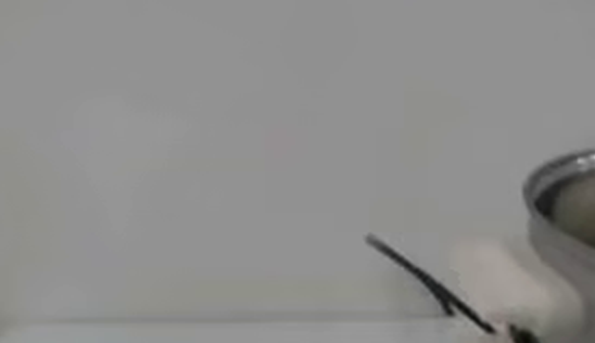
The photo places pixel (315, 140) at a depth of sixty-six centimetres.
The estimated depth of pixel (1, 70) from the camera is sixty-four centimetres.
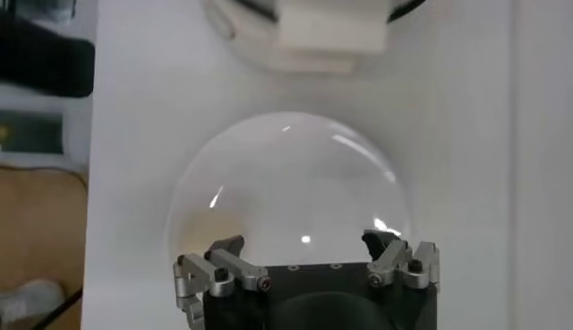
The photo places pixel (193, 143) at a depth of thirty-nine centimetres.
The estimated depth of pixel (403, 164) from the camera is forty-three centimetres.
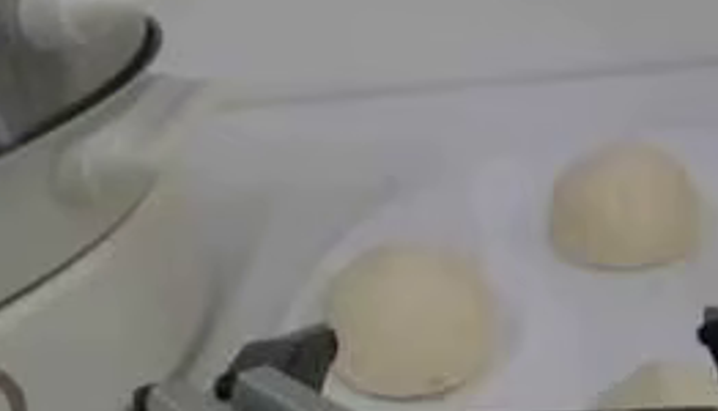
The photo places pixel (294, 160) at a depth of sixty-six centimetres.
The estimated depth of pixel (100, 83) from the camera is thirty-nine centimetres.
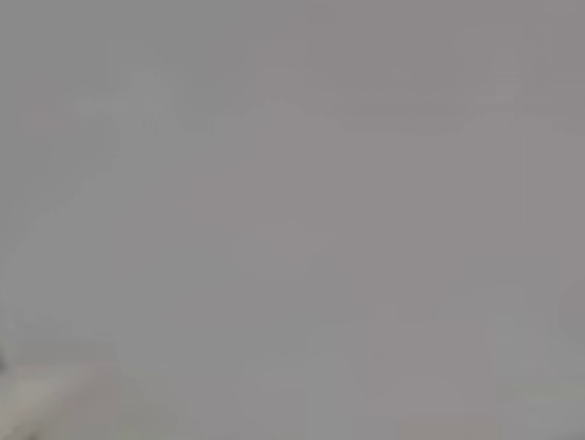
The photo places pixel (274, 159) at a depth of sixty-two centimetres.
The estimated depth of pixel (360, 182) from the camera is sixty centimetres.
